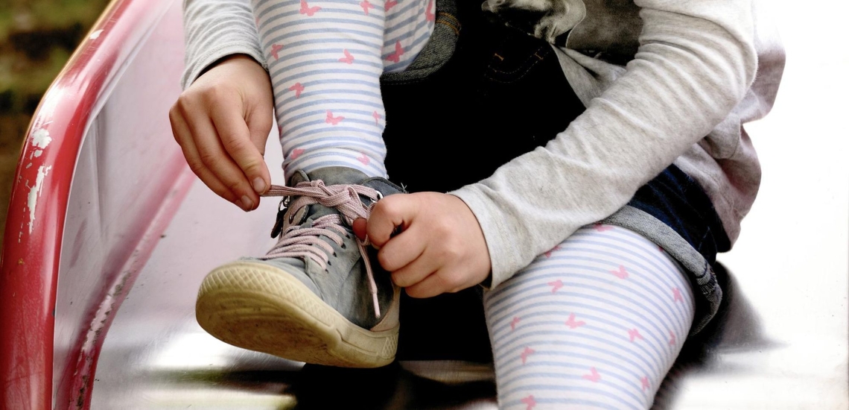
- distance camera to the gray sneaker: 843 mm
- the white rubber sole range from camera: 814 mm
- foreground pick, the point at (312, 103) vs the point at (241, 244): The point at (312, 103)
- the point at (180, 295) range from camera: 1158 mm
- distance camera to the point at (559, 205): 888 mm
